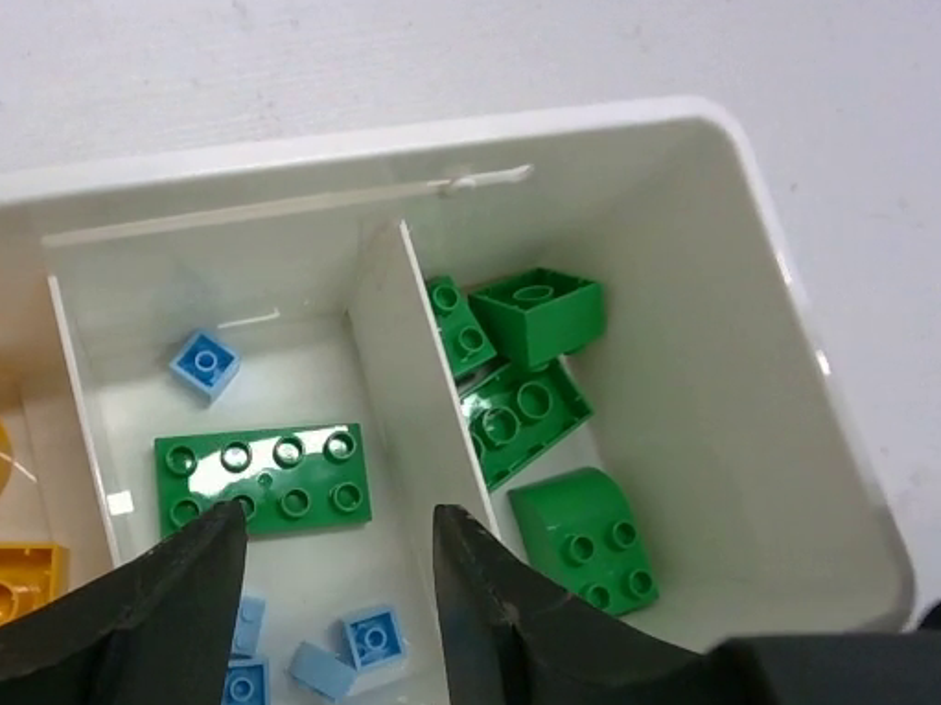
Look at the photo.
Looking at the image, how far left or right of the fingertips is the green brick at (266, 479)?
Should be 27 mm left.

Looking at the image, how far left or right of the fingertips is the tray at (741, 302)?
Should be 104 mm right.

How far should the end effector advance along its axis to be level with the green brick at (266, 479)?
46 mm from the fingertips.

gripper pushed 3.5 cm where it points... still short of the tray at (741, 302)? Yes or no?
Yes.

